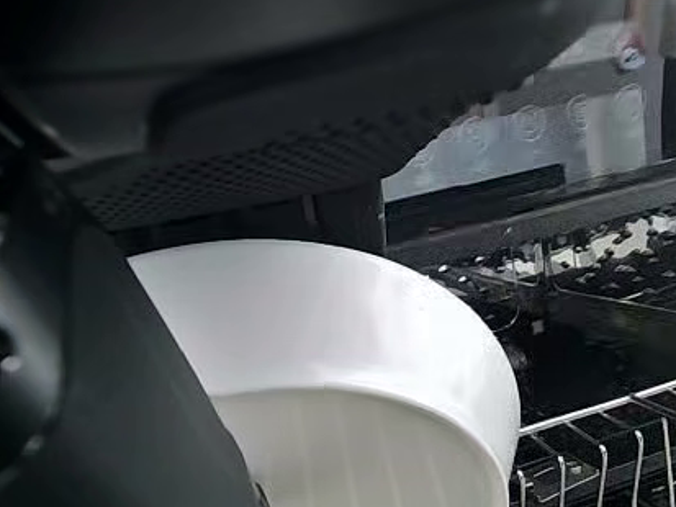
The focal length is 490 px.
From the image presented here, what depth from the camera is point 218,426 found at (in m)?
0.065

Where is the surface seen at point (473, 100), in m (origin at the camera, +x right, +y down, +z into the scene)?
(0.019, -0.021, 0.072)

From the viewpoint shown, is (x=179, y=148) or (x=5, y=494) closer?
(x=5, y=494)

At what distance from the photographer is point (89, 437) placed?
4.4 cm

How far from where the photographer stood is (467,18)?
5.6 cm

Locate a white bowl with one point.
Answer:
(357, 422)

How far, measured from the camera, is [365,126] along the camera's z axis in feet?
0.244

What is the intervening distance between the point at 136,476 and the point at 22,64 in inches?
1.64

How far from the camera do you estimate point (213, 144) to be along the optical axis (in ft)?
0.217

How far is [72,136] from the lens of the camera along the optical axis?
5.4cm

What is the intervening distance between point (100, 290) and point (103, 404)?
0.039 feet

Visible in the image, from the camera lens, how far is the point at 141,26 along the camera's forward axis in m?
0.049

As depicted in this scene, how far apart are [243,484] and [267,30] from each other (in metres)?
0.057

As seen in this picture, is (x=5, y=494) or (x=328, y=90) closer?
(x=5, y=494)

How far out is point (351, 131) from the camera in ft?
0.250

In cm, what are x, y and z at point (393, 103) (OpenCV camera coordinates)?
(0.7, -1.9, 6.6)
